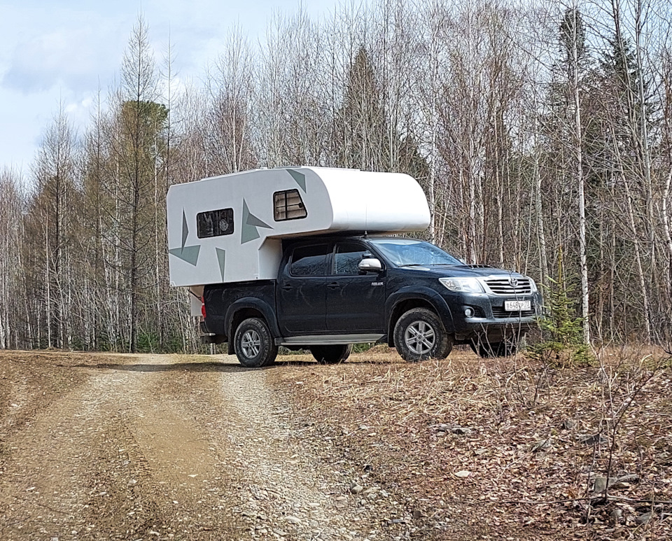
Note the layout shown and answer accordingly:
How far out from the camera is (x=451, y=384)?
834 cm

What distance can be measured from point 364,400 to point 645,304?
324 inches

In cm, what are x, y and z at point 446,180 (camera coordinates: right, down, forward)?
(375, -305, 2645)

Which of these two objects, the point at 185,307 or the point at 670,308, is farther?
the point at 185,307

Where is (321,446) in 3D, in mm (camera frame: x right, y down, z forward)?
(-127, 1551, 6863)

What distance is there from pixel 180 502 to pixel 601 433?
3.16 meters

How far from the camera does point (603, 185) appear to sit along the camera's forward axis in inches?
912

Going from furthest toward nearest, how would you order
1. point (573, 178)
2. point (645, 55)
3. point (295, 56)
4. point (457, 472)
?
point (295, 56) > point (573, 178) > point (645, 55) > point (457, 472)

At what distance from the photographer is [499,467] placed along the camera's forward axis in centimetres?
584

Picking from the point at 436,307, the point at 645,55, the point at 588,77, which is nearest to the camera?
the point at 436,307

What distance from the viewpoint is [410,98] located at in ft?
86.8

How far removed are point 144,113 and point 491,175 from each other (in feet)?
57.1

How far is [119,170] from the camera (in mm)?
31781

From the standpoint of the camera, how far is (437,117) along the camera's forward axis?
24500 mm

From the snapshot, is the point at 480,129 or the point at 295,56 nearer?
the point at 480,129

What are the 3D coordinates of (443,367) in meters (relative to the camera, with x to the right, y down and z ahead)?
(1.32, 1.18, 9.52)

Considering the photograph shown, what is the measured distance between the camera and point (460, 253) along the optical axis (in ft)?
76.1

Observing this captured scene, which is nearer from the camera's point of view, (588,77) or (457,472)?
(457,472)

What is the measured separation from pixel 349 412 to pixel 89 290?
3367 centimetres

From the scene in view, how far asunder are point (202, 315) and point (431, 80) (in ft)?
46.8

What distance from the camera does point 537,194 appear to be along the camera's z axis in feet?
89.0

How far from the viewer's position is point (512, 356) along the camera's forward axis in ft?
31.8

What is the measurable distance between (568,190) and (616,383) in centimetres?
2101
